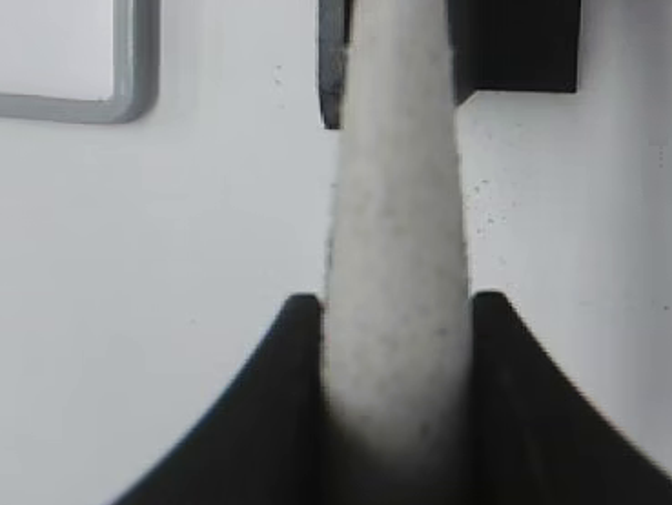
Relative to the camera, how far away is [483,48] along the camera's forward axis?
26.0cm

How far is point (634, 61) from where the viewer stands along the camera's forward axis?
0.839ft

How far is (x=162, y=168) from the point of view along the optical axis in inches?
11.74

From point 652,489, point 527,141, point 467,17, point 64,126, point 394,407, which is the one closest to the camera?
point 652,489

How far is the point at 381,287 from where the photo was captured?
9.9 centimetres

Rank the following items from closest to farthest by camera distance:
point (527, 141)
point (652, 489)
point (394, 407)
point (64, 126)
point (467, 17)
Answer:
1. point (652, 489)
2. point (394, 407)
3. point (467, 17)
4. point (527, 141)
5. point (64, 126)

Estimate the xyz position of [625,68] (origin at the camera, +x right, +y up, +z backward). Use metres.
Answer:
(0.086, 0.055, -0.257)

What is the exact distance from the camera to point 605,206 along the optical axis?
0.881 ft

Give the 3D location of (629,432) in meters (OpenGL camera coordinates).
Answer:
(0.094, -0.057, -0.285)

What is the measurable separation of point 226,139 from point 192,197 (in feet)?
0.076

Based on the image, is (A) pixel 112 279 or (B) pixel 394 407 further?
(A) pixel 112 279

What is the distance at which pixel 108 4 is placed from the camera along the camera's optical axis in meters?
0.282

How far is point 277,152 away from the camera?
0.945 feet

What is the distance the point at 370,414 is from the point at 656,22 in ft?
0.651

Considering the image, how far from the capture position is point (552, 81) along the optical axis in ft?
0.853

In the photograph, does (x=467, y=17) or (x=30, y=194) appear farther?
(x=30, y=194)

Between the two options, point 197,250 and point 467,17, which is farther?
point 197,250

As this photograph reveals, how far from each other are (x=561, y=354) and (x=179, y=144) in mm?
141

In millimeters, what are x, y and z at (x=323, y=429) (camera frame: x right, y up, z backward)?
(-1, -19, -99)

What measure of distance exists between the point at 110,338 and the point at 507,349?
0.240 m

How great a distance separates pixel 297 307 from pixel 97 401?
23.0 centimetres

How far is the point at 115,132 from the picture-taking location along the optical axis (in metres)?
0.299
